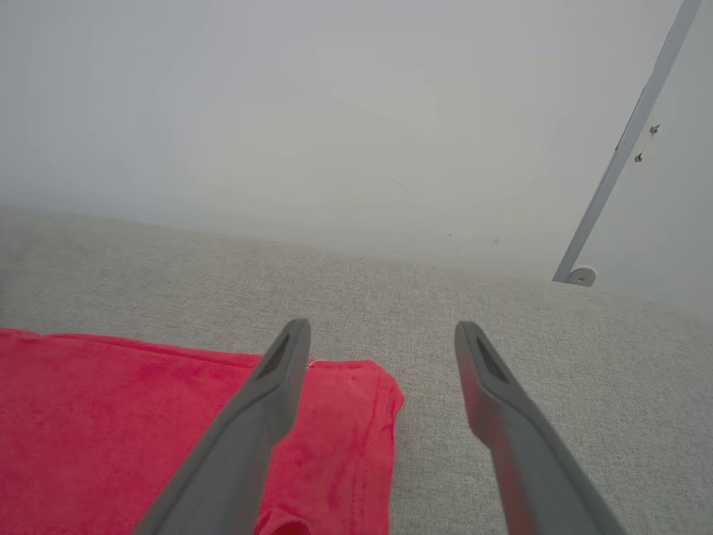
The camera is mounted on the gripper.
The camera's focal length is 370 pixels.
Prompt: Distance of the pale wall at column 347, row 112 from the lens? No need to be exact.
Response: ~17 in

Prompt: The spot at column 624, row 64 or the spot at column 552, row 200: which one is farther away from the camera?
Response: the spot at column 552, row 200

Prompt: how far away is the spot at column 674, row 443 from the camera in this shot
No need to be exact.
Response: ~8 in

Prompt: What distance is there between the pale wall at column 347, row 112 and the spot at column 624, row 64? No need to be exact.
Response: ~12 in

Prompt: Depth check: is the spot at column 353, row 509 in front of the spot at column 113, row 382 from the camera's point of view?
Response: yes

